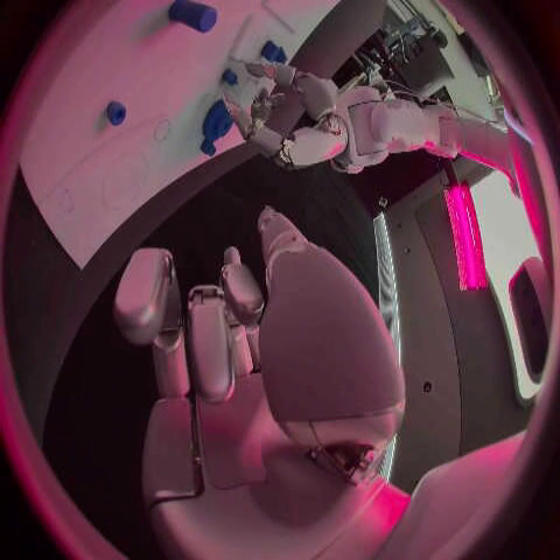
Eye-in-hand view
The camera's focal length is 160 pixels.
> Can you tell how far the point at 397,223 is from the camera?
Roughly 213.2cm.
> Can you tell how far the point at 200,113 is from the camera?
Roughly 14.7cm.
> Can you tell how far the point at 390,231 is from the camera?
Roughly 222.0cm.
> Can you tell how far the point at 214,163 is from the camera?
Roughly 30.1cm.
